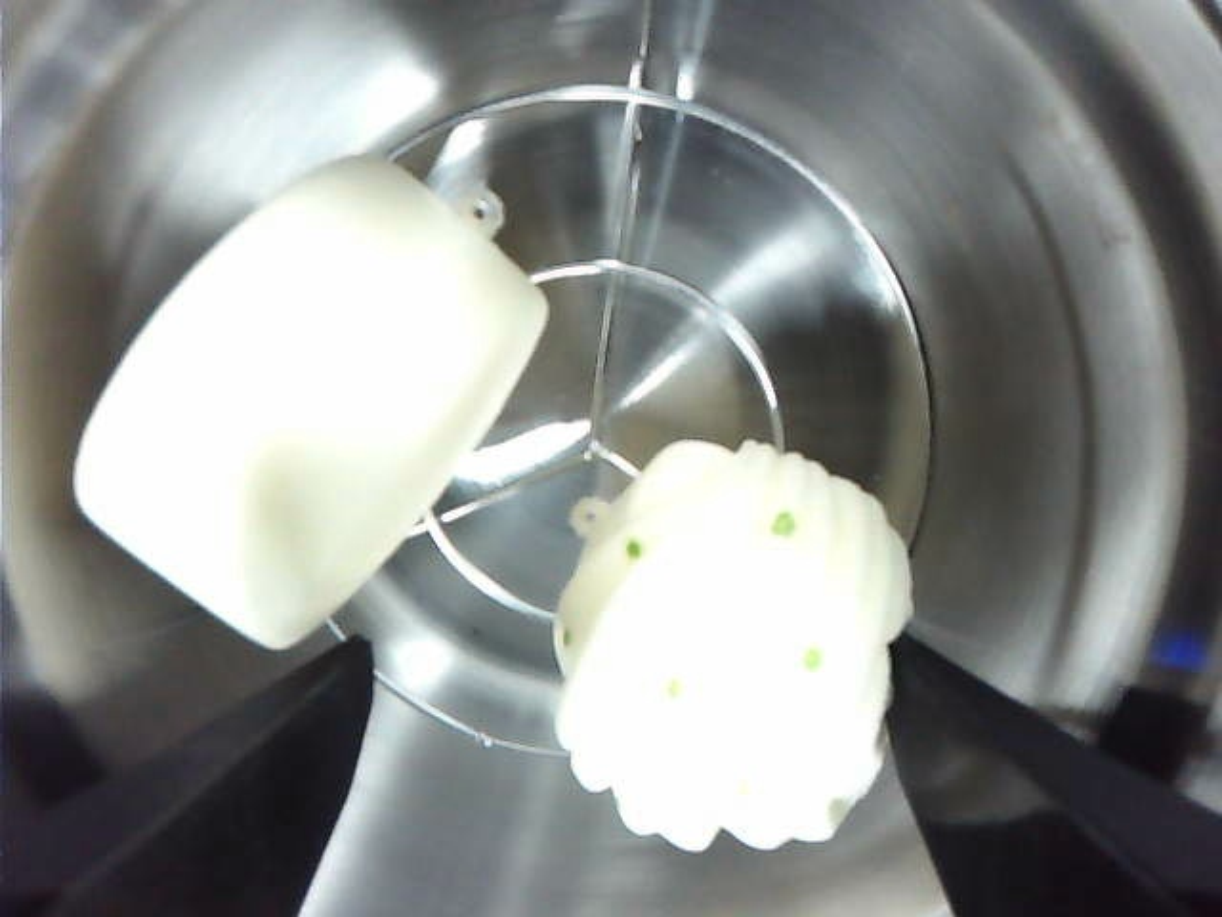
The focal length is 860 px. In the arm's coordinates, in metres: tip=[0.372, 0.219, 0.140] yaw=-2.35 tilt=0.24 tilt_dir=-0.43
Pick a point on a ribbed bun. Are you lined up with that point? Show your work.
Ribbed bun: pixel (737, 640)
Going straight down, the gripper lands at: (633, 662)
Error right in the picture ~ 0.014 m
Error up in the picture ~ 0.008 m
Picture right, in the arm's axes = (cos(yaw), sin(yaw)) = (cos(-2.35), sin(-2.35)) = (-0.703, -0.711)
Picture up, in the arm's axes = (-sin(yaw), cos(yaw)) = (0.711, -0.703)
Move = error right * picture right + error up * picture up = 0.014 * (-0.703, -0.711) + 0.008 * (0.711, -0.703) = (-0.004, -0.016) m
Target = tip + move = (0.372, 0.219) + (-0.004, -0.016) = (0.368, 0.203) m
Distance to move = sqrt((-0.004)**2 + (-0.016)**2) = 0.016 m
Lined up (within 0.02 m)? 0.016 < 0.02, so yes
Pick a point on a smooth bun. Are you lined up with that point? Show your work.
Smooth bun: pixel (304, 419)
Going straight down, the gripper lands at: (633, 662)
Error right in the picture ~ -0.035 m
Error up in the picture ~ 0.037 m
Picture right, in the arm's axes = (cos(yaw), sin(yaw)) = (cos(-2.35), sin(-2.35)) = (-0.703, -0.711)
Picture up, in the arm's axes = (-sin(yaw), cos(yaw)) = (0.711, -0.703)
Move = error right * picture right + error up * picture up = -0.035 * (-0.703, -0.711) + 0.037 * (0.711, -0.703) = (0.051, -0.001) m
Target = tip + move = (0.372, 0.219) + (0.051, -0.001) = (0.423, 0.218) m
Distance to move = sqrt(0.051**2 + (-0.001)**2) = 0.051 m
Lined up (within 0.02 m)? 0.051 >= 0.02, so no
